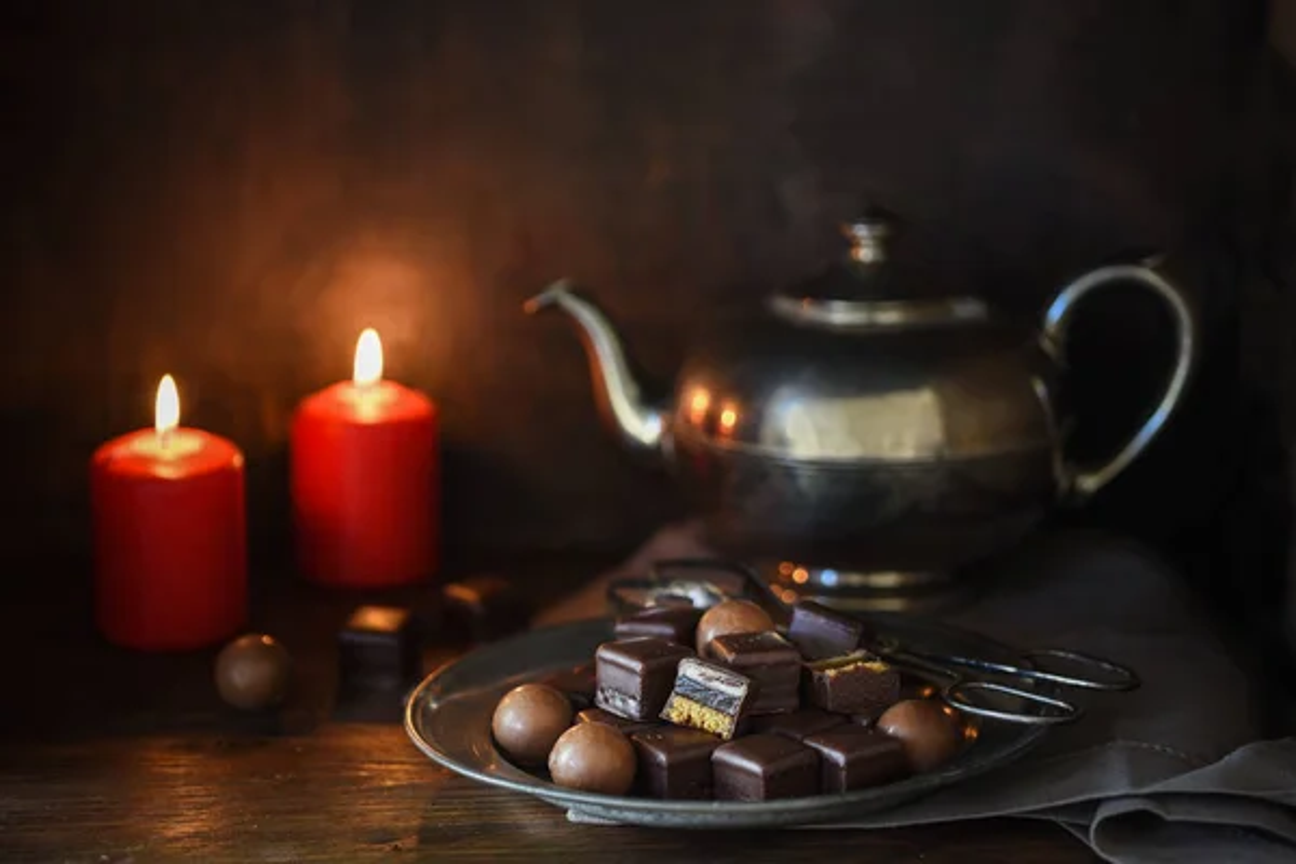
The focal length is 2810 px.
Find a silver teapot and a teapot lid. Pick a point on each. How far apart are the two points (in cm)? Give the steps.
Silver teapot: at (869, 420), depth ≈ 94.2 cm
Teapot lid: at (871, 288), depth ≈ 96.8 cm
Gap across the image ≈ 4.6 cm
Depth gap = 96.8 − 94.2 = 2.6 cm
Total distance = √(gap across the image² + depth gap²) = √(4.6² + 2.6²) = 5.3 cm
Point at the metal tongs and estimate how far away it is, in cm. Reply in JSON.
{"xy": [897, 653], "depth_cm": 87.4}
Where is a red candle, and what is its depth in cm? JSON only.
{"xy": [169, 534], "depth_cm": 96.4}
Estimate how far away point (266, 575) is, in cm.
106.0
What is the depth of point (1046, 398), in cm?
96.7
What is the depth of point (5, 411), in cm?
106.6
